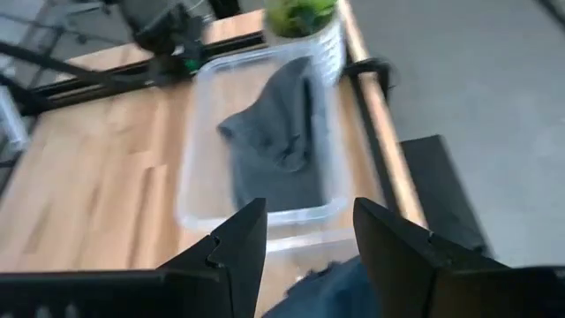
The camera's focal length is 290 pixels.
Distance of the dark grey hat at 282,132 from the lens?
The estimated depth of the dark grey hat at 282,132 from the camera is 0.43 meters.
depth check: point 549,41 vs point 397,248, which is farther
Of point 549,41 and point 397,248, the one sitting further away is point 549,41.
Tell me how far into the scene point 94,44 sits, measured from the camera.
The depth at point 94,44 is 2.52 meters.
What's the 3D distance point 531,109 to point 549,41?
The segment joining point 531,109 and point 549,41 has a length of 0.52 meters.
